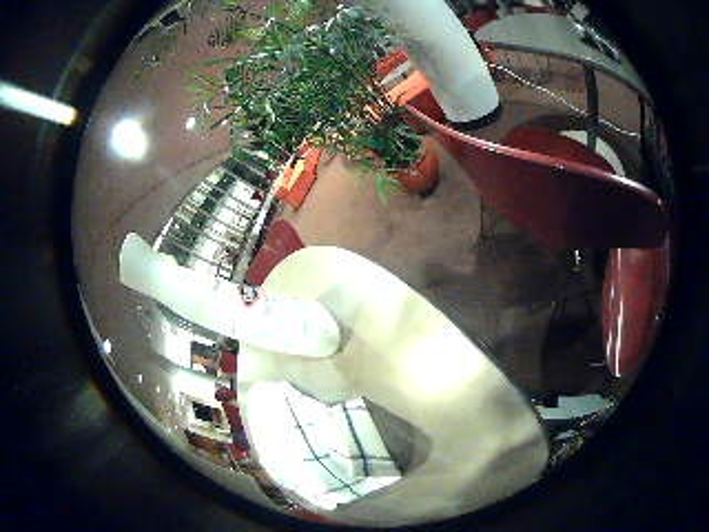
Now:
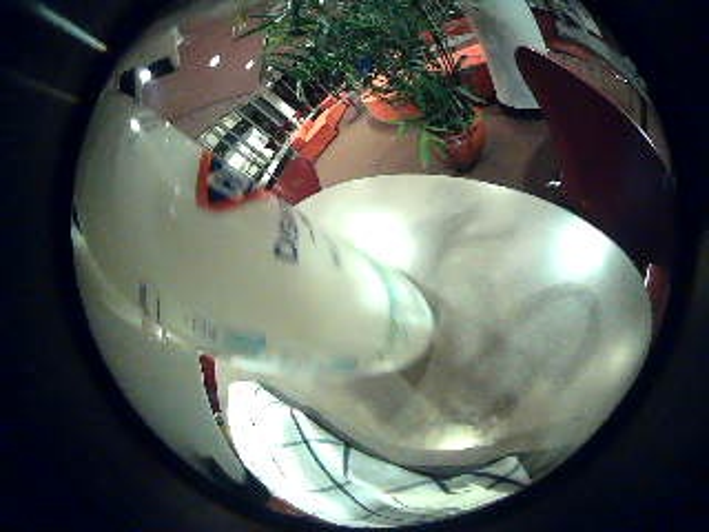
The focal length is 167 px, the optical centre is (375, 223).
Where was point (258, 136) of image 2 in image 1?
[243, 187]
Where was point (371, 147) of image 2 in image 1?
[346, 187]
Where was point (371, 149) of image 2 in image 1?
[346, 190]
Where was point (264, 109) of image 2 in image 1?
[245, 161]
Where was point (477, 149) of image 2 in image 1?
[432, 173]
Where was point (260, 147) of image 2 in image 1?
[247, 198]
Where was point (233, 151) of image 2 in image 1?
[222, 206]
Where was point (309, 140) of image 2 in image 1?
[291, 188]
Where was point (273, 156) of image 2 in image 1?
[260, 206]
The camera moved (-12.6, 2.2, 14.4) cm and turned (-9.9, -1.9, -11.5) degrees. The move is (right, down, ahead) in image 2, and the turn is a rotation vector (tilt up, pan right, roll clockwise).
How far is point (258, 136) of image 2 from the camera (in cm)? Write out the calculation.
In image 1: (243, 187)
Lens distortion: too large to triangulate
Estimated depth ≈ 442.1 cm
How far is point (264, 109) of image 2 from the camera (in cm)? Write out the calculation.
In image 1: (245, 161)
Lens distortion: too large to triangulate
Estimated depth ≈ 451.9 cm
